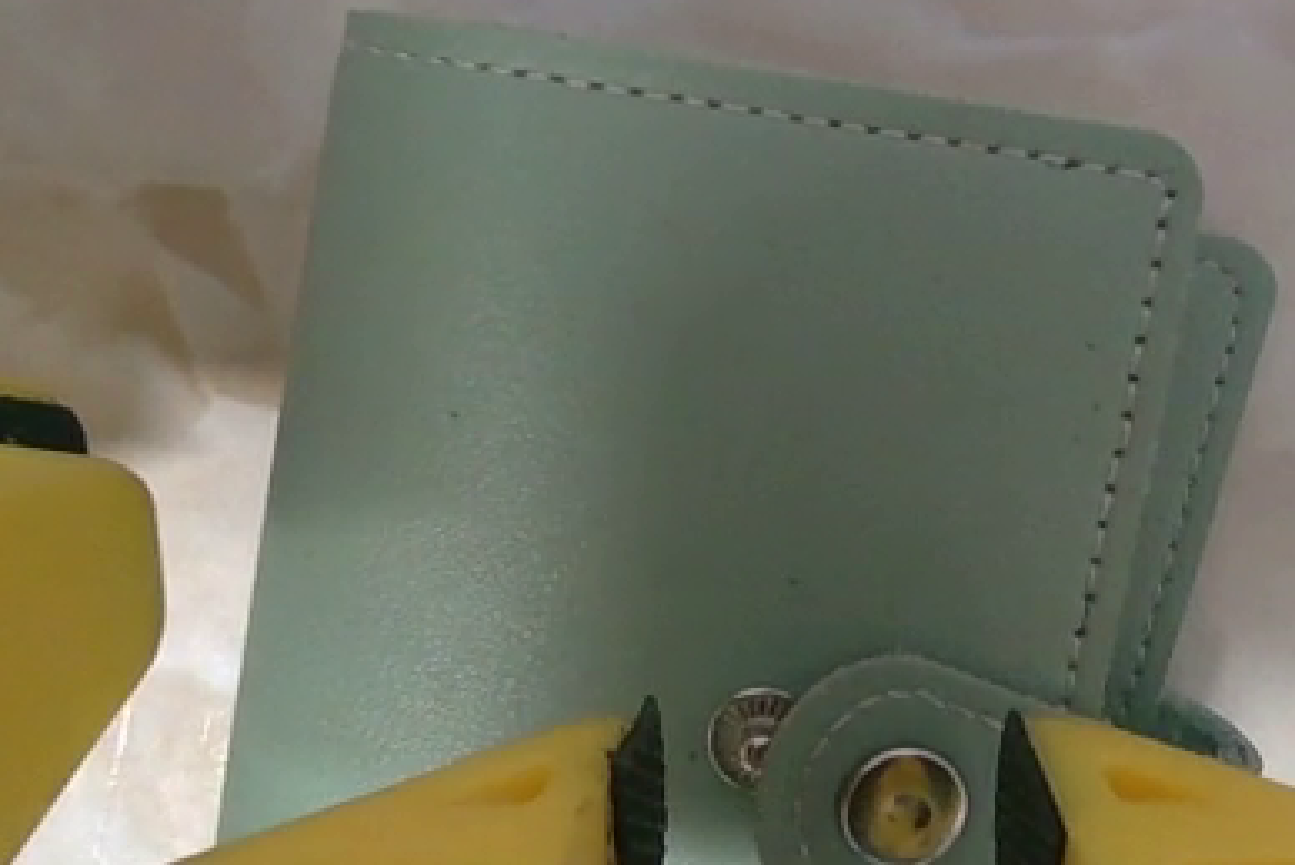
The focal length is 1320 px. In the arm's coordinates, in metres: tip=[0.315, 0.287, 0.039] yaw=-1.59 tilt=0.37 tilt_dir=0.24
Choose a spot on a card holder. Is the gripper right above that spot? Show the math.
Card holder: pixel (722, 405)
Where the gripper would land: (837, 742)
Offset right in the picture ≈ -0.009 m
Offset up in the picture ≈ 0.025 m
Picture right, in the arm's axes = (cos(yaw), sin(yaw)) = (cos(-1.59), sin(-1.59)) = (-0.019, -1.000)
Picture up, in the arm's axes = (-sin(yaw), cos(yaw)) = (1.000, -0.019)
Move = offset right × picture right + offset up × picture up = -0.009 × (-0.019, -1.000) + 0.025 × (1.000, -0.019) = (0.025, 0.009) m
New position = tip + move = (0.315, 0.287) + (0.025, 0.009) = (0.340, 0.296) m
Length of the move = √(0.025² + 0.009²) = 0.027 m
Lined up (within 0.02 m)? 0.027 ≥ 0.02, so no
